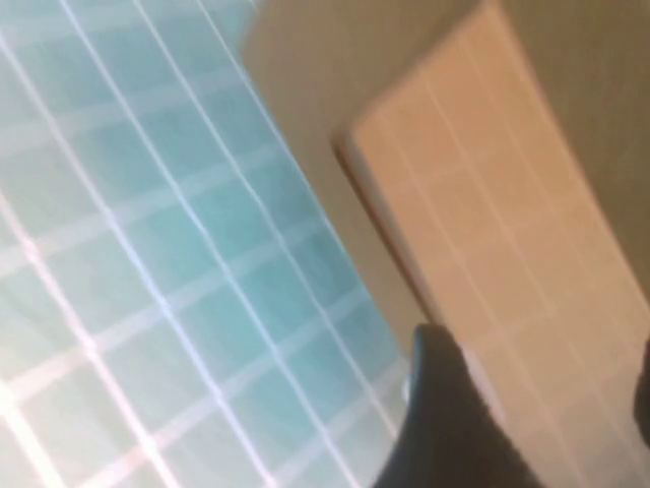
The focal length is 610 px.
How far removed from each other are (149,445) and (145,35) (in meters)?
0.226

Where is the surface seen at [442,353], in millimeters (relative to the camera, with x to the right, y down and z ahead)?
(21, 17, 102)

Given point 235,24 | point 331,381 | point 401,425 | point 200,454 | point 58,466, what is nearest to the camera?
point 401,425

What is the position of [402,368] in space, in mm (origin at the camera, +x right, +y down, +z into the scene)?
(51, 70, 366)

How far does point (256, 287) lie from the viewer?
1.093ft

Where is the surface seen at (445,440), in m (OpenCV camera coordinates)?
(0.016, 0.024, 0.077)

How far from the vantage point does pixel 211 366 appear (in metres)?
0.303

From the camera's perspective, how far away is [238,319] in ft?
1.051

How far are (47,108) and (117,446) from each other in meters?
0.167

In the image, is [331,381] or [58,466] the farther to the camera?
[331,381]

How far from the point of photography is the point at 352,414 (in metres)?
0.336

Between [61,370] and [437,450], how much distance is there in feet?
0.759

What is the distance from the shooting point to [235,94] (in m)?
0.374

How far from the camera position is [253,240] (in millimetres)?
343

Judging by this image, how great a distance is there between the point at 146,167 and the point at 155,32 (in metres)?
0.090

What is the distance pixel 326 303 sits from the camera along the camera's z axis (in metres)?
0.354

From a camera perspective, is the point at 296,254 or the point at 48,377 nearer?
the point at 48,377

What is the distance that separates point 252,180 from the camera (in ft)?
1.174

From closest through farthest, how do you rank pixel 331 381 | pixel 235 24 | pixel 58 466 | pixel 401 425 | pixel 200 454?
1. pixel 401 425
2. pixel 58 466
3. pixel 200 454
4. pixel 331 381
5. pixel 235 24

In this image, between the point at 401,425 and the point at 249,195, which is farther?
the point at 249,195

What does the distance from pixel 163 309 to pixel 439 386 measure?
0.755 ft

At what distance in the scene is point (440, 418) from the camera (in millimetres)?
82

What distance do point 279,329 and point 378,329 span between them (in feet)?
0.221
